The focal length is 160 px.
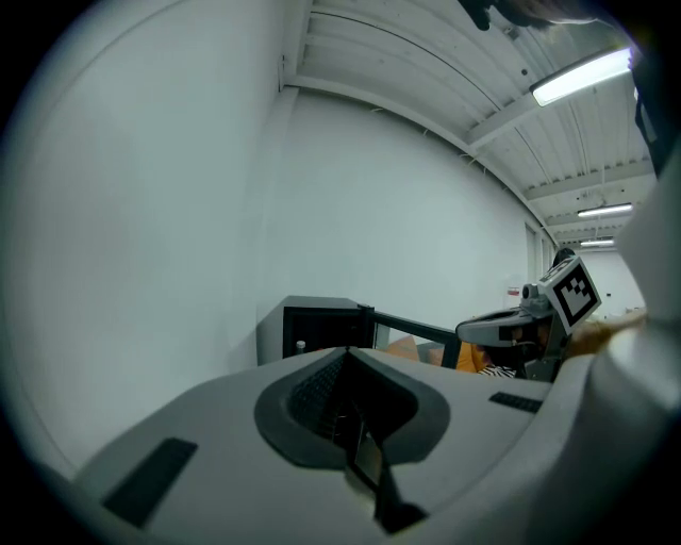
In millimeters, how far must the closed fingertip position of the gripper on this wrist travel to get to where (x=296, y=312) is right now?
561

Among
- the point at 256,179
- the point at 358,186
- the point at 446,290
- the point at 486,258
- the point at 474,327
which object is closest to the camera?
the point at 474,327

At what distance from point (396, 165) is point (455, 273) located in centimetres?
110.3

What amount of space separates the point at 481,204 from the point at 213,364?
2.739 m

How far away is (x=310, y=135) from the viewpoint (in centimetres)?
96.4

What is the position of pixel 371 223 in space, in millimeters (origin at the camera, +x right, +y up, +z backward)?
(198, 338, -1092)

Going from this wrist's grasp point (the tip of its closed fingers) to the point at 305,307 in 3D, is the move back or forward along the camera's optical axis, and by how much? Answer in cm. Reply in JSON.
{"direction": "forward", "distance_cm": 53.1}

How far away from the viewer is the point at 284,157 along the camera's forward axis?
3.024 feet

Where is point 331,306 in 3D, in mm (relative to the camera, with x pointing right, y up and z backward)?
(-55, -160, -717)

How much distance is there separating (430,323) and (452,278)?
46.9cm

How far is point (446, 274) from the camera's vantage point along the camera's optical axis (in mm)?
1294

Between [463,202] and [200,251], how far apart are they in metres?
2.113

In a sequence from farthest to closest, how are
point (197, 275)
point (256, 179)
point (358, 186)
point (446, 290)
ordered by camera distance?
point (446, 290), point (358, 186), point (256, 179), point (197, 275)

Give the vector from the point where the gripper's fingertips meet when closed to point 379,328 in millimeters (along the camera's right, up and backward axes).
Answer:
(143, -190, -539)

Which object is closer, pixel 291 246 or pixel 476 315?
pixel 291 246

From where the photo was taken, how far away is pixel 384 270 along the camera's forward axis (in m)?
1.119

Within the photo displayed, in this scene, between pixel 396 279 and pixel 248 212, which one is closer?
pixel 248 212

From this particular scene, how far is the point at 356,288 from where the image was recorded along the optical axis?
106.4 centimetres

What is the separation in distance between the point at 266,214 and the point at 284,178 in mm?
275

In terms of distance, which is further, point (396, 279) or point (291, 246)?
point (396, 279)

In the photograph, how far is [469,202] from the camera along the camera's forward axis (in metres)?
1.420

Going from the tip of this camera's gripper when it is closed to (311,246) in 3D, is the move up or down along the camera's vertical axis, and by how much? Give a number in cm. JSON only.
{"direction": "up", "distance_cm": 20.7}

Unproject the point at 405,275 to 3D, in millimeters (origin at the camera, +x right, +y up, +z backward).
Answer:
(471, -32, -1168)

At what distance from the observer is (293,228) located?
949 mm

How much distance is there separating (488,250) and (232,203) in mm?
2448

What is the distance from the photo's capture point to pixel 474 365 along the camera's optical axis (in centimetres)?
109.7

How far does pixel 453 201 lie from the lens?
4.391 feet
